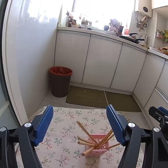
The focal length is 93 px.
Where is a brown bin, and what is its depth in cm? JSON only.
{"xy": [60, 82], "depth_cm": 96.0}
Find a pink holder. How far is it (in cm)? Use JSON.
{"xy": [98, 146], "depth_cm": 30.3}
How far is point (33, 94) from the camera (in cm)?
71.7
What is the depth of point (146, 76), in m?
0.989
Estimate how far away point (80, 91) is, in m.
1.238
